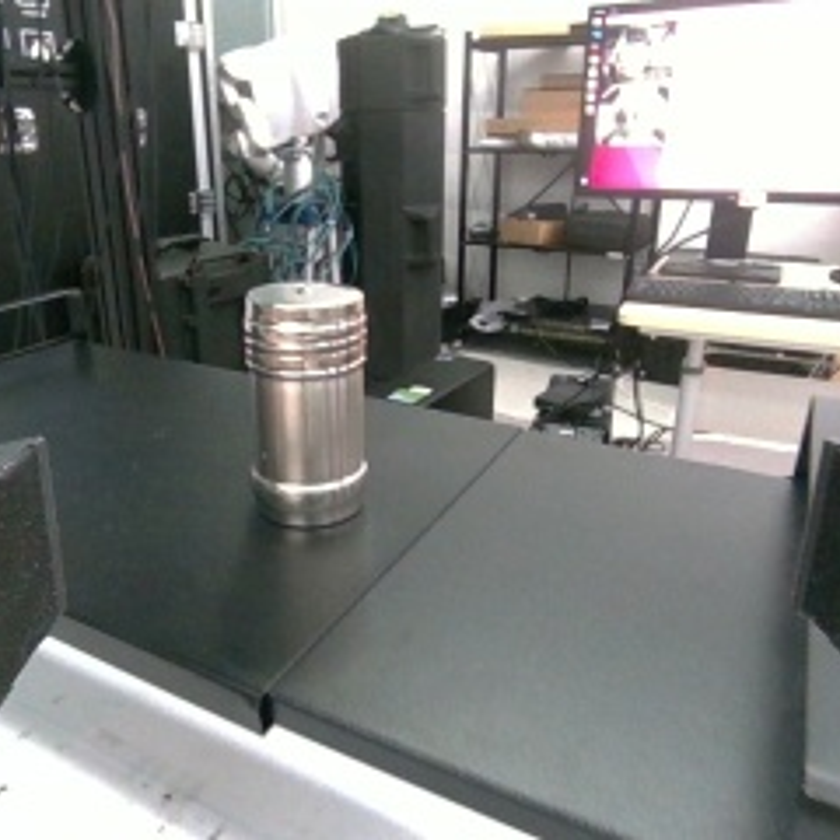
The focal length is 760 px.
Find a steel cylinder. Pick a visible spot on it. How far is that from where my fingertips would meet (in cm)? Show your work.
Where the fingertips would meet: pixel (416, 462), depth ≈ 11.2 cm
Steel cylinder: pixel (302, 316), depth ≈ 24.0 cm
Forward = object depth - fingertip depth = 24.0 - 11.2 = 12.8 cm
Right of the fingertips ≈ -2.6 cm
Down from the fingertips ≈ -3.8 cm
Total distance = sqrt(forward^2 + right^2 + down^2) = sqrt(12.8^2 + (-2.6)^2 + (-3.8)^2) = 13.6 cm
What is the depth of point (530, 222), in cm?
293.5
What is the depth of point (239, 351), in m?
2.191
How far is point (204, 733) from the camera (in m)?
0.372
